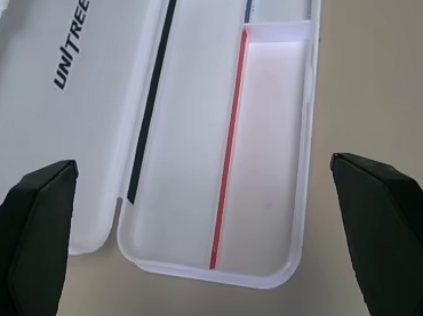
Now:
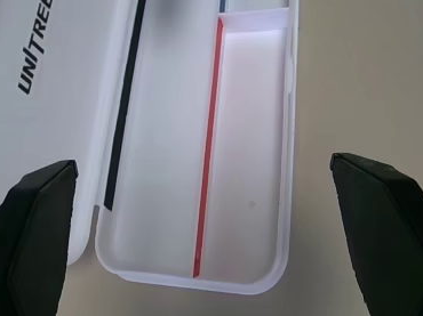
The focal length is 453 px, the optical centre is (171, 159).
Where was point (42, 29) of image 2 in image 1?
[78, 30]
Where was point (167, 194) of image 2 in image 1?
[187, 192]
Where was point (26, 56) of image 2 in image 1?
[63, 54]
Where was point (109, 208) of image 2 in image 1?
[131, 201]
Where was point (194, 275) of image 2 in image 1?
[211, 267]
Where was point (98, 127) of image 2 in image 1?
[125, 125]
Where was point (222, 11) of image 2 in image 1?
[246, 22]
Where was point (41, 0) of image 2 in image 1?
[79, 4]
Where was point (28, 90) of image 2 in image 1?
[62, 86]
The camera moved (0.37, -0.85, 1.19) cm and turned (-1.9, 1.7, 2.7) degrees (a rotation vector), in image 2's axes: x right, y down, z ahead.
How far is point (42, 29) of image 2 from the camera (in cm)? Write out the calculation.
In image 1: (78, 30)
Lens distortion: small
Corrected for the turn = (78, 30) rotated by (1.9, -1.7, -2.7) degrees = (56, 18)
Parallax in x = 56 − 42 = 14 px
Pixels from centre = 56 − 171 = -115 px
Depth = (focal length × move right − pixels from centre × move ahead) ÷ parallax = (453 × 0.37 − (-115) × 1.19) ÷ 14 = (167.61 − (-136.85)) ÷ 14 = 304.46 ÷ 14 = 21.7 cm
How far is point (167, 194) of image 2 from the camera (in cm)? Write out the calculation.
In image 1: (187, 192)
Lens distortion: small
Corrected for the turn = (187, 192) rotated by (1.9, -1.7, -2.7) degrees = (175, 176)
Parallax in y = 176 − 194 = -18 px
Pixels from centre = 176 − 159 = 17 px
Depth = (focal length × move down − pixels from centre × move ahead) ÷ parallax = (453 × (-0.85) − 17 × 1.19) ÷ (-18) = (-385.05 − 20.23) ÷ (-18) = -405.28 ÷ (-18) = 22.5 cm
